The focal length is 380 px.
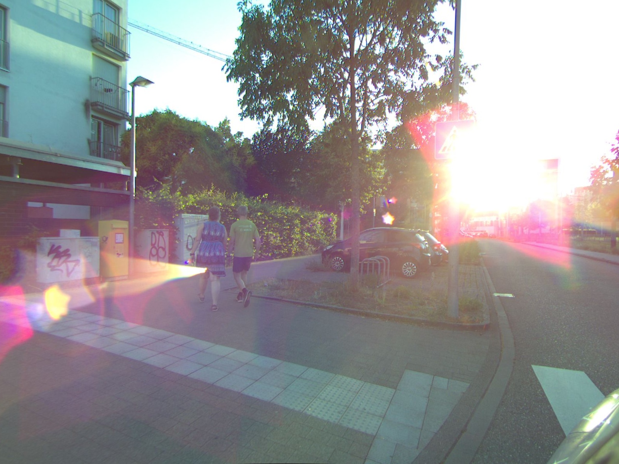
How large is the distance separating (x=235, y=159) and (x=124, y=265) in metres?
9.41

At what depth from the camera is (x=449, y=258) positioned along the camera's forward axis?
1627cm

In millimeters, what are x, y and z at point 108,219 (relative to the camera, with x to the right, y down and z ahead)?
(-4641, -278, 8627)

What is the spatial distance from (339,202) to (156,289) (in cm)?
2777

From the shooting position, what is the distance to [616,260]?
20.3 m

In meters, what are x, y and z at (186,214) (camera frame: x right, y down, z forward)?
(-3.35, -0.47, 10.28)

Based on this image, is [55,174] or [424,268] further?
[424,268]

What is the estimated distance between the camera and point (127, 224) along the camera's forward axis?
8.52 metres

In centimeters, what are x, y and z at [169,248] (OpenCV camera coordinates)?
(-369, 42, 993)

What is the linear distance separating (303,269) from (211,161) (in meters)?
7.58

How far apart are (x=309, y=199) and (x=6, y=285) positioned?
16.7 m

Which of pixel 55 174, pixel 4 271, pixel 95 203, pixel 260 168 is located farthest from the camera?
pixel 260 168

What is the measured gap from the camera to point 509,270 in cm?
1504

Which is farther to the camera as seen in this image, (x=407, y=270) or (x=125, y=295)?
(x=407, y=270)

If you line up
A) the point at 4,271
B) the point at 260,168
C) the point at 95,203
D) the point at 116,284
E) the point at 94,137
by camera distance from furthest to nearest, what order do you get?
the point at 260,168 → the point at 94,137 → the point at 95,203 → the point at 116,284 → the point at 4,271

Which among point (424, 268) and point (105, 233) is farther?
point (424, 268)

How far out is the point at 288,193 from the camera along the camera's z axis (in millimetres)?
23322

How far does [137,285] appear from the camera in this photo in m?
7.76

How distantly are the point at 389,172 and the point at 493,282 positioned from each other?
904 cm

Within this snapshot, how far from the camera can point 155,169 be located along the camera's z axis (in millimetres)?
17988

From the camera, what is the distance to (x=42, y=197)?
720 cm

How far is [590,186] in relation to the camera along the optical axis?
2676 centimetres

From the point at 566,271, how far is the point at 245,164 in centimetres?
1362
